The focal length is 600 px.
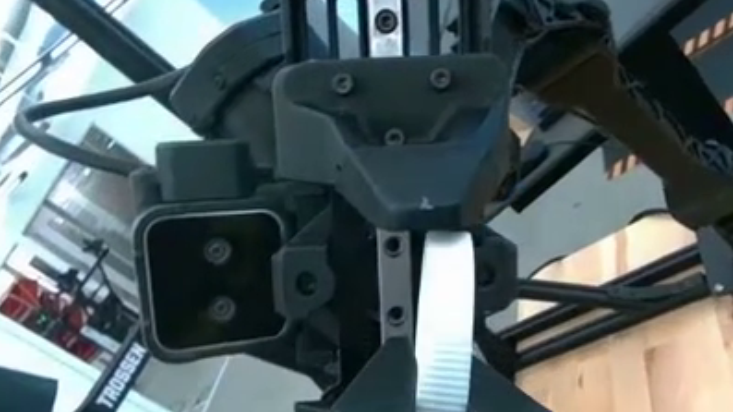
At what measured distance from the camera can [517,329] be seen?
0.871 m

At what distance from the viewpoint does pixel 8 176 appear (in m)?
4.182

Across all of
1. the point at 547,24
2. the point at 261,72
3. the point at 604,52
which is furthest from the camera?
the point at 604,52

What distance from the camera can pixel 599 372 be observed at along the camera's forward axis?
2.454 ft

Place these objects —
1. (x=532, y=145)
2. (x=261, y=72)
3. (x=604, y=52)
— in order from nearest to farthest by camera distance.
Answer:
(x=261, y=72) < (x=604, y=52) < (x=532, y=145)

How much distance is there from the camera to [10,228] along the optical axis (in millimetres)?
4136

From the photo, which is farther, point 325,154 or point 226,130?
point 226,130

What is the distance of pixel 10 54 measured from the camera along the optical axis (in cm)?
418.0

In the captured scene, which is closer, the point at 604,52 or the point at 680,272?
the point at 604,52

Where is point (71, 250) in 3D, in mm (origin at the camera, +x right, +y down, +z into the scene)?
(-2105, 320, 4227)

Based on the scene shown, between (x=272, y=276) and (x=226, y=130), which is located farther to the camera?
(x=226, y=130)

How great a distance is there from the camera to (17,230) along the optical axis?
4160 mm

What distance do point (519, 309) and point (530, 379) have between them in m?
0.119

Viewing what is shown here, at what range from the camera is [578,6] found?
0.438m

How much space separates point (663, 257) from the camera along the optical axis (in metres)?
0.768

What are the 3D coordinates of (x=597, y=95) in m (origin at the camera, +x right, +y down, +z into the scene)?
(0.185, -0.088, 0.483)

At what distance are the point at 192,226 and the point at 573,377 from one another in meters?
0.713

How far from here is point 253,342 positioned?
18.7cm

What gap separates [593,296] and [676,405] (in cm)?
15.7

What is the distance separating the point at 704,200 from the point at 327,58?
54.8 centimetres

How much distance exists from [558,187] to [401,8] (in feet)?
8.263

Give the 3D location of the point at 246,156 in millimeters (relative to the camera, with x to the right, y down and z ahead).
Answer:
(-38, -15, 190)

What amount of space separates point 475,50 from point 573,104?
0.347 m
